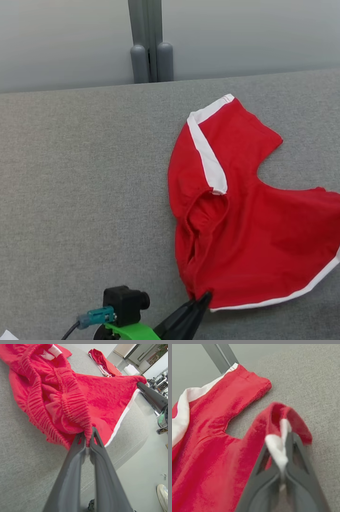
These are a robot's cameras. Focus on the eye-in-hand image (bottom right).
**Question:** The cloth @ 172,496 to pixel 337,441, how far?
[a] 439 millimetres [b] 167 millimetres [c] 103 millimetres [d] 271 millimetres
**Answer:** b

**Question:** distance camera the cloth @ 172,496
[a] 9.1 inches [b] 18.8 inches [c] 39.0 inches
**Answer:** a

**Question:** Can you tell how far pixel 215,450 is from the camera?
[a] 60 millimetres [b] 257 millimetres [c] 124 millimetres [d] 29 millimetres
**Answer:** b

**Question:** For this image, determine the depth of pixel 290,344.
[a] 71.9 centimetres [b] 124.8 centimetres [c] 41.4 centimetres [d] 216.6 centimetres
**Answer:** a

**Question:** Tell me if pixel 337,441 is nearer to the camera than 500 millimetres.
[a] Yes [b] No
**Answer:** a

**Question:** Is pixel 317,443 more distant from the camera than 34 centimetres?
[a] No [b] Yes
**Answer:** a

